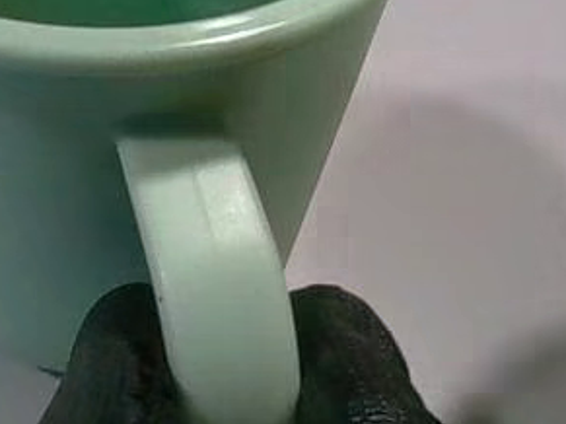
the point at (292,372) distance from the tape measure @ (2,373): can't see any tape measure
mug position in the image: (104,55)
